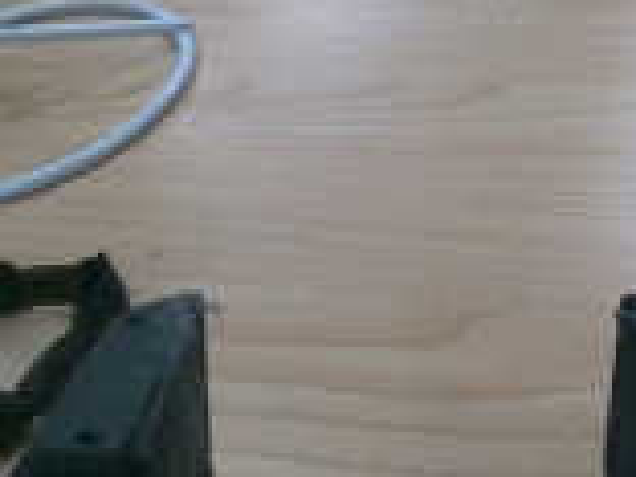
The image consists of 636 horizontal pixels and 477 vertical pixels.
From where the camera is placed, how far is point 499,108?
0.869ft

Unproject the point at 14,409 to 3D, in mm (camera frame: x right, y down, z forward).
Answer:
(-65, 37, 189)

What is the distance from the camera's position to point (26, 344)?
0.221 meters

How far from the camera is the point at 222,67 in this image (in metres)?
0.316

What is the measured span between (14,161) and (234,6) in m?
0.111

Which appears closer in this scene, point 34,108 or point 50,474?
point 50,474

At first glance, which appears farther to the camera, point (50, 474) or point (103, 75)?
point (103, 75)

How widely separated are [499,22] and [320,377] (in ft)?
0.533

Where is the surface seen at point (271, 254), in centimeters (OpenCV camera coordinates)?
(-1.2, 0.5, 23.0)

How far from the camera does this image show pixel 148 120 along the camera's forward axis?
290 millimetres

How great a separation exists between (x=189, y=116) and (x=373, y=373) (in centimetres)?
13.3

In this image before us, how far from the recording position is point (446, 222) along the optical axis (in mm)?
228

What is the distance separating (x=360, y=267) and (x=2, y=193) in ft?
0.391

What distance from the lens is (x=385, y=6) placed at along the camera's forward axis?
330 mm

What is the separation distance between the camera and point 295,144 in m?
0.269

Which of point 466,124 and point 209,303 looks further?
point 466,124

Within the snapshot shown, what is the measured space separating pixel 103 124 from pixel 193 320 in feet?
0.695

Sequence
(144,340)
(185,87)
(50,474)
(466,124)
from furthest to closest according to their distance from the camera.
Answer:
(185,87) > (466,124) > (144,340) > (50,474)

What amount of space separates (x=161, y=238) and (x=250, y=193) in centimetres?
2.8

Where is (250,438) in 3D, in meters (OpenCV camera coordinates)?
(-0.014, 0.042, 0.185)

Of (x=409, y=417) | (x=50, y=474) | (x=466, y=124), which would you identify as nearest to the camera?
(x=50, y=474)

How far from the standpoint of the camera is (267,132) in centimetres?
27.7

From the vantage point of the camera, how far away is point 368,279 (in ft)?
0.711
